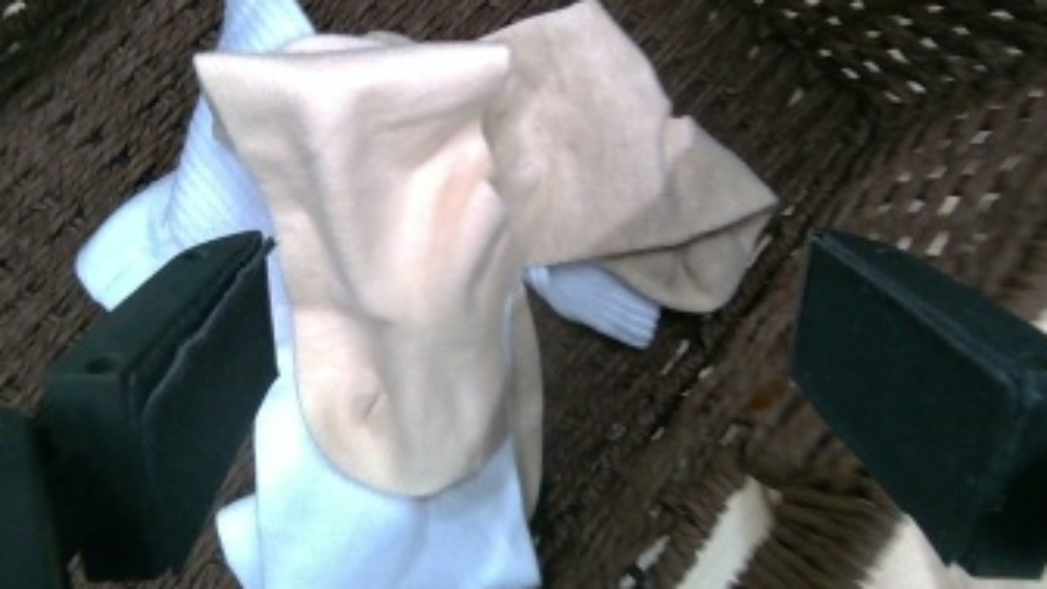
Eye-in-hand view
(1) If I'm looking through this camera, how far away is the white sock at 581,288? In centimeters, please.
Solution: That's 22.5 cm.
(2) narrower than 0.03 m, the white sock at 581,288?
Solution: yes
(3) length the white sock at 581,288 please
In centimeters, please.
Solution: Roughly 4.5 cm at its longest.
